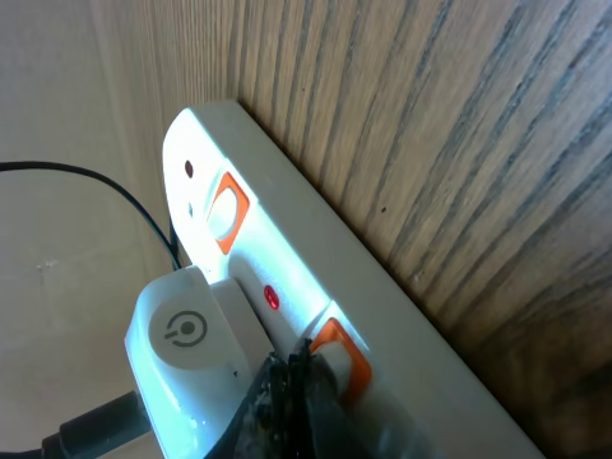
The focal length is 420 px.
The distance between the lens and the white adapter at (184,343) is 9.5 centimeters.
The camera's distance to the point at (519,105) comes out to 6.2 centimeters.
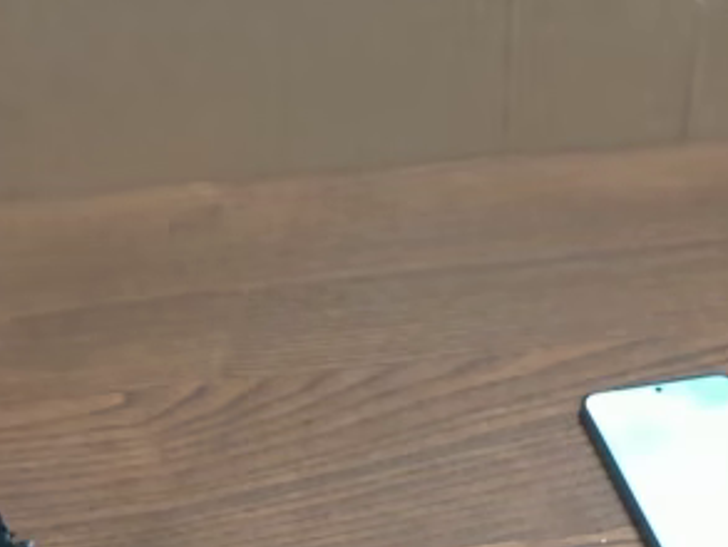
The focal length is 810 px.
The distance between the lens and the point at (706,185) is 56.1 centimeters.
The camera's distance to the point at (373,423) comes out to 37.0 centimeters.
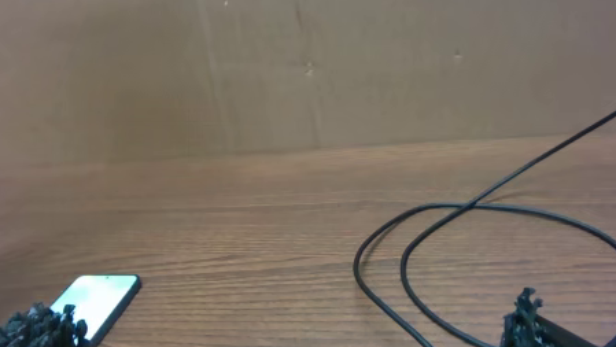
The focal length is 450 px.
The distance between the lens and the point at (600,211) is 42.3 centimeters.
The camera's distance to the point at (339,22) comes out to 57.8 centimeters.
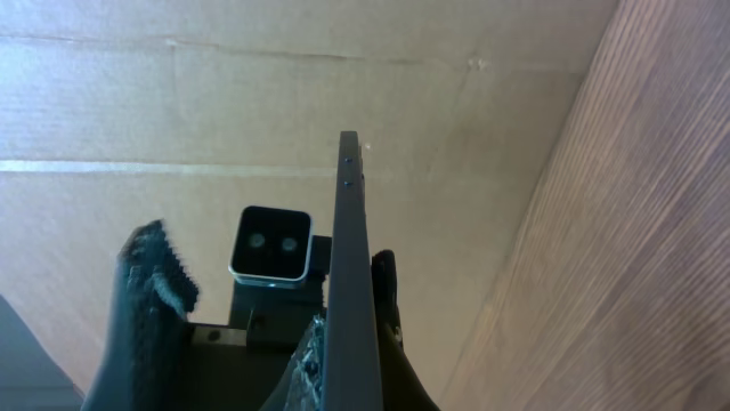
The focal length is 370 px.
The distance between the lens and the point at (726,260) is 25.1 centimeters.
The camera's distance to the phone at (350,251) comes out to 9.3 centimeters.
